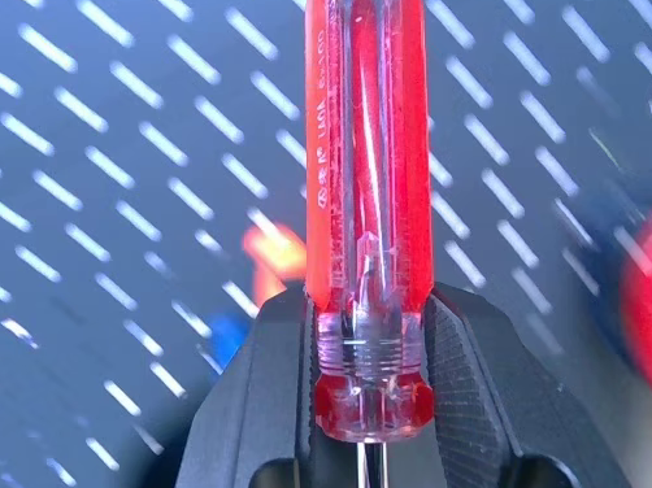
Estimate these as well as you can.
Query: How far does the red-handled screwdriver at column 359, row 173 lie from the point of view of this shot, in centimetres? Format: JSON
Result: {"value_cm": 9.5}
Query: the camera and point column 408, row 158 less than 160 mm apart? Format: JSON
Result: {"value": true}
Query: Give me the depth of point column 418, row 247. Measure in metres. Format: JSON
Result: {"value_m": 0.096}
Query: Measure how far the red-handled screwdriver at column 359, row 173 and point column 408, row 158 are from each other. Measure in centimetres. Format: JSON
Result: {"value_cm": 1.0}
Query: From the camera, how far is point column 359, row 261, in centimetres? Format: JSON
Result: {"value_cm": 9.5}
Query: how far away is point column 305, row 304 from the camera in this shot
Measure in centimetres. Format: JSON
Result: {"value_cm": 8.8}
